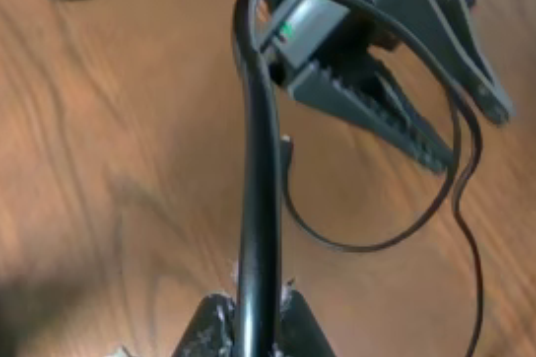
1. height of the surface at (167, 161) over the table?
~0 mm.
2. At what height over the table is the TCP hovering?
~453 mm.
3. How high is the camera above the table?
~550 mm.
